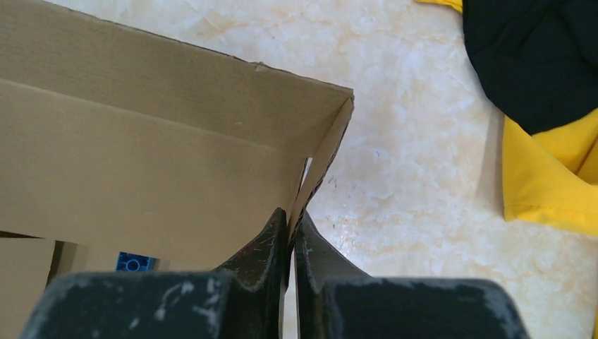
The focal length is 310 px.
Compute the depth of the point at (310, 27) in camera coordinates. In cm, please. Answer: Around 37.1 cm.
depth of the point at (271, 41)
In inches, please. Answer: 14.4 in from the camera.
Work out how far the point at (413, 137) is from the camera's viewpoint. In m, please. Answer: Roughly 0.370 m from the viewpoint.
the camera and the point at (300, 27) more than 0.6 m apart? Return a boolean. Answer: false
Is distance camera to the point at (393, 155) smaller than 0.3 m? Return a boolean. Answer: false
